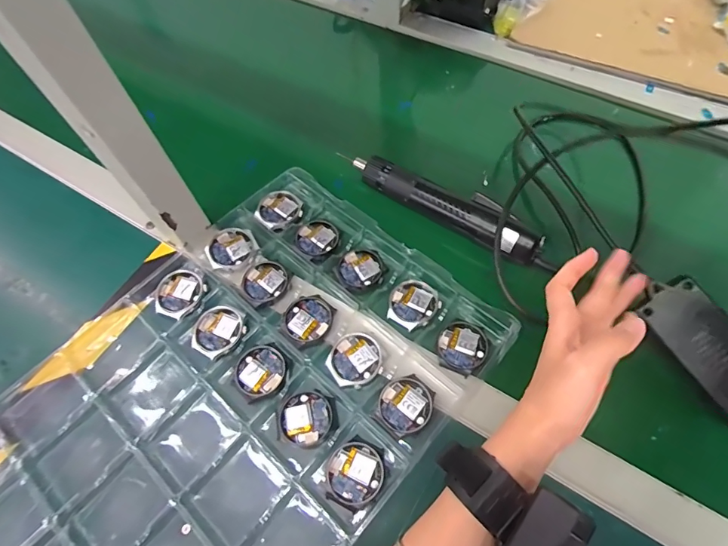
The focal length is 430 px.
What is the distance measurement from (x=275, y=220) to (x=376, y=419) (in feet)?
0.777

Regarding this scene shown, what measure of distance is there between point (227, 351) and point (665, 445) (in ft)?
1.246

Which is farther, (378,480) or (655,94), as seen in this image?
(655,94)

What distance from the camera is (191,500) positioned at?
0.342m

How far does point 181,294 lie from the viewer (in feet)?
1.403

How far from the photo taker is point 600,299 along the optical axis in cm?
33.6

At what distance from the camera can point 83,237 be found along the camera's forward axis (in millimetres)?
1586

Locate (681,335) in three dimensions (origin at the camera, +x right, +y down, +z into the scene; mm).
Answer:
(256, 51, 348)

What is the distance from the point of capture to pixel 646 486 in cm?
33.1

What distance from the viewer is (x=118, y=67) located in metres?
0.515

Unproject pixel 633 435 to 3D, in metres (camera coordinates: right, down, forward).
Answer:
(0.225, 0.136, 0.359)

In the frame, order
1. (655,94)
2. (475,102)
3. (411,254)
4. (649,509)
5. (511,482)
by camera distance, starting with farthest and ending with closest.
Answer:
1. (475,102)
2. (655,94)
3. (411,254)
4. (649,509)
5. (511,482)

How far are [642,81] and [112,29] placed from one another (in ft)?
2.089

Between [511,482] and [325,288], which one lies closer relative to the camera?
[511,482]

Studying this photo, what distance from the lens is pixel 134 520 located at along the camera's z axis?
1.119 ft

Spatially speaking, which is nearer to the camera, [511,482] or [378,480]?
[511,482]

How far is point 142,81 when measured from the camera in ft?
1.831

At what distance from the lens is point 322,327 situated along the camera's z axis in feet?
1.315

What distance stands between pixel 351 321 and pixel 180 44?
471 mm

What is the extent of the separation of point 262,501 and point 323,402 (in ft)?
0.287

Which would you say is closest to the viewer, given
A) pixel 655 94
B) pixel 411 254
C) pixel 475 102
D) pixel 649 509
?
pixel 649 509

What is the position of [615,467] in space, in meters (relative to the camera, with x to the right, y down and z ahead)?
(0.195, 0.151, 0.334)

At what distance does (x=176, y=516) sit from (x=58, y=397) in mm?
163
